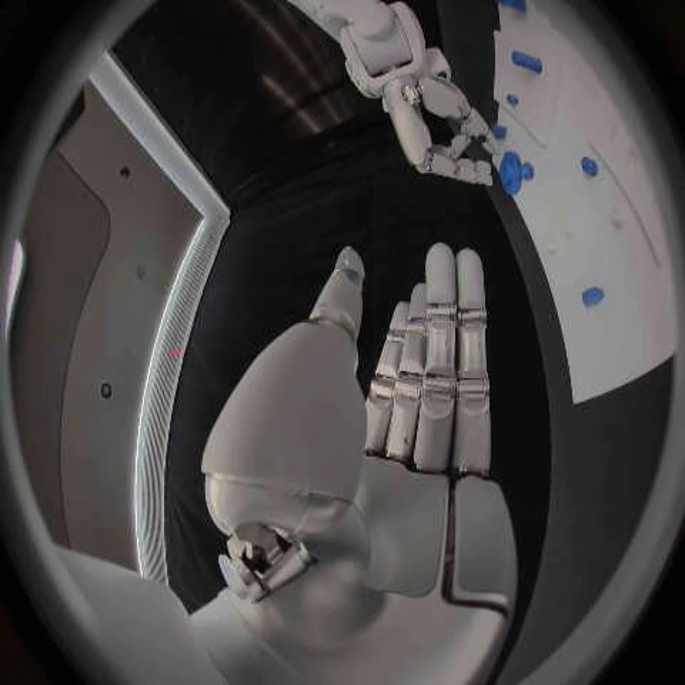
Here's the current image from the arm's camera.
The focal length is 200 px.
In terms of distance to the camera, between the surface at (410, 193) and the surface at (263, 150) the larger belongs to the surface at (263, 150).
Of the two, the surface at (316, 151) and the surface at (221, 328), the farther is the surface at (316, 151).
The surface at (323, 257) lies at roughly 36.2 inches from the camera.
Relative to the camera, the surface at (223, 324) sits at a depth of 40.2 inches.
